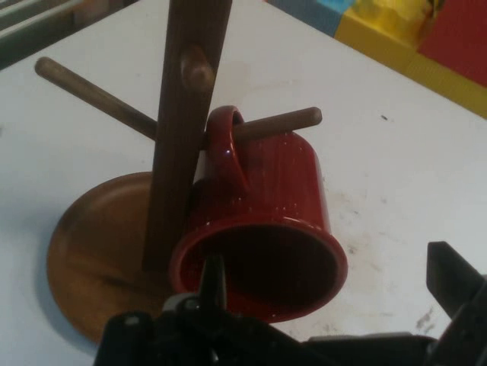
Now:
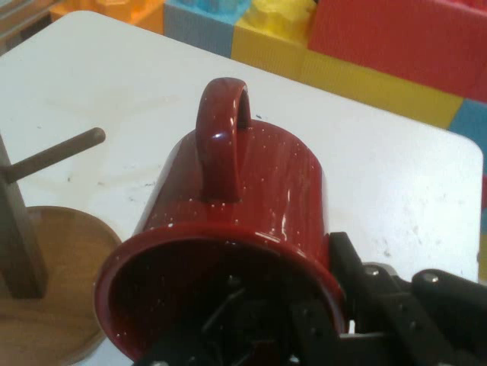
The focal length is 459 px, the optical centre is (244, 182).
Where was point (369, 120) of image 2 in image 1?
out of view
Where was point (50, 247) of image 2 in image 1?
hidden
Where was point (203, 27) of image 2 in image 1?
[308, 10]
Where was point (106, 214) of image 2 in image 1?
hidden
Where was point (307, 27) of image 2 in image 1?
[420, 29]
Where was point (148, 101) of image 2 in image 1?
[272, 79]
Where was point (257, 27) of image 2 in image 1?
[367, 19]
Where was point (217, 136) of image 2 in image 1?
moved
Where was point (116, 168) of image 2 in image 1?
hidden
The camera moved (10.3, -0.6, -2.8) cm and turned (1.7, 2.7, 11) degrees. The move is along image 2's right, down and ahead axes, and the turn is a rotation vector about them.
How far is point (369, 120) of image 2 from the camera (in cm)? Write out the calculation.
Same point in image 1: out of view, so can't triangulate
Depth by eye: about 58.9 cm
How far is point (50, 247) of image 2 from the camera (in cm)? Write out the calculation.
Same point in image 1: hidden, so can't triangulate
Depth by eye: about 39.1 cm
